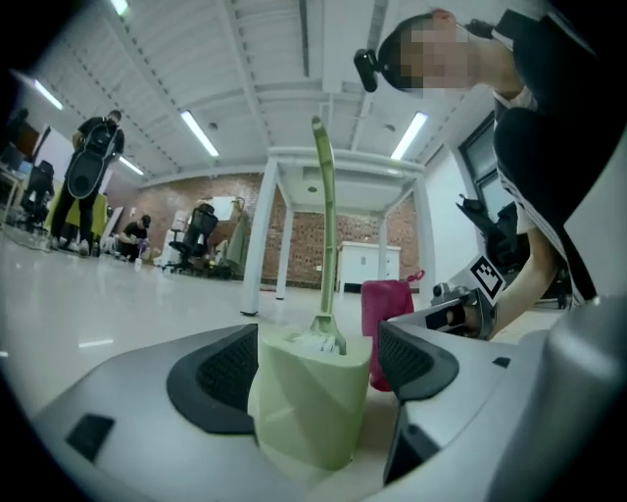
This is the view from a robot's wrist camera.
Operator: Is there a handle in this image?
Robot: yes
